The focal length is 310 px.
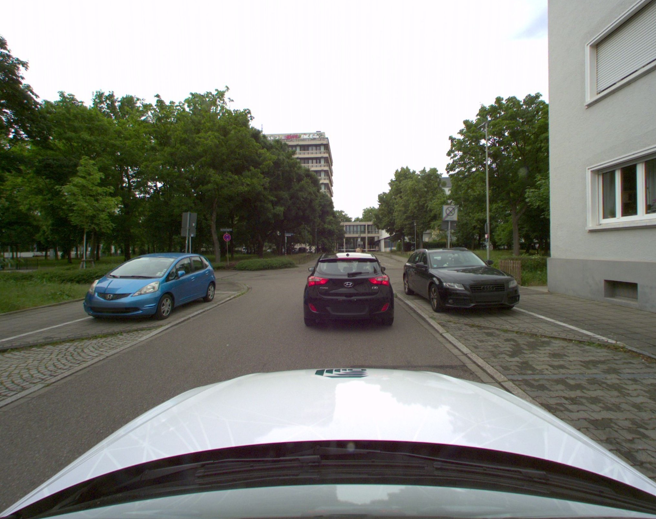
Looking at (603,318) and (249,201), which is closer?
(603,318)

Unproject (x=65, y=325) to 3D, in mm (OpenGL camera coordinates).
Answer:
(-5537, -1365, -6784)

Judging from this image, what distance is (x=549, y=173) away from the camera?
903 centimetres

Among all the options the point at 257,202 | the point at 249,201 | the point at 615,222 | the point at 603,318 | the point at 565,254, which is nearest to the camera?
the point at 603,318

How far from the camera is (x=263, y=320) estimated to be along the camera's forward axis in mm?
6971

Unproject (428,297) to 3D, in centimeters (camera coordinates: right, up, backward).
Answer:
(247, -92, -770)

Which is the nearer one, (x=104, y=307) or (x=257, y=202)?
(x=104, y=307)

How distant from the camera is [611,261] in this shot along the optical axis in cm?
704

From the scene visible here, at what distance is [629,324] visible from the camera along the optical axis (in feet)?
17.6

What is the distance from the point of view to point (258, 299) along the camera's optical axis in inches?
403

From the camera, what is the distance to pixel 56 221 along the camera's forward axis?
29.9 meters

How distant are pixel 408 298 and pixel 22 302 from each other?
1019cm

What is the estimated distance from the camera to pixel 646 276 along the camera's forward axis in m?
6.24

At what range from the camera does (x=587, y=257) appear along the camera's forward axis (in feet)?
25.7

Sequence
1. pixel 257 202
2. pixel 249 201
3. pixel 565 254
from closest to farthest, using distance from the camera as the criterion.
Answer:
pixel 565 254 → pixel 257 202 → pixel 249 201

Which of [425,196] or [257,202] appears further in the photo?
[425,196]

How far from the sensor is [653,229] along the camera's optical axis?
20.1ft

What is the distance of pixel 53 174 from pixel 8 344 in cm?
2181

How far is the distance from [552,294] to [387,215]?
41.1 m

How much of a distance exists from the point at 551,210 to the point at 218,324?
964 centimetres

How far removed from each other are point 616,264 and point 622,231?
29.2 inches

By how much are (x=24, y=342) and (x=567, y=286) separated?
12.1 metres

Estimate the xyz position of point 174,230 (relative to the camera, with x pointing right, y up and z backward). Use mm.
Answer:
(-15284, 2847, -31486)
